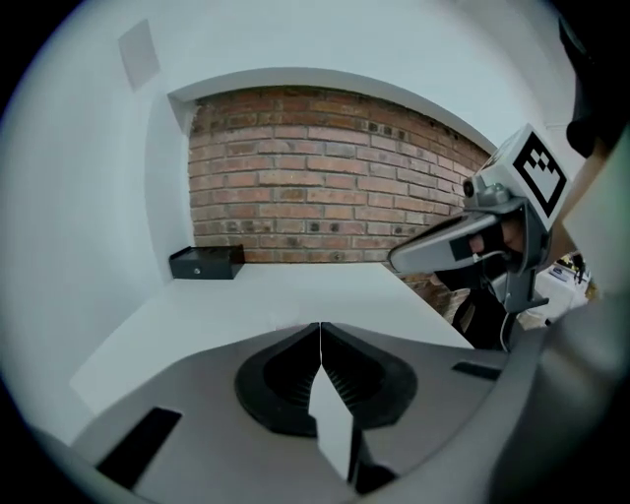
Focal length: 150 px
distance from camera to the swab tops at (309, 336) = no swab tops in view
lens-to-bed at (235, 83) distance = not in view
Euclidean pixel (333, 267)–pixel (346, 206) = 24.2 cm
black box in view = true
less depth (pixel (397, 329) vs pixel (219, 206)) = pixel (397, 329)
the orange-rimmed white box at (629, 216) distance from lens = can't see any orange-rimmed white box
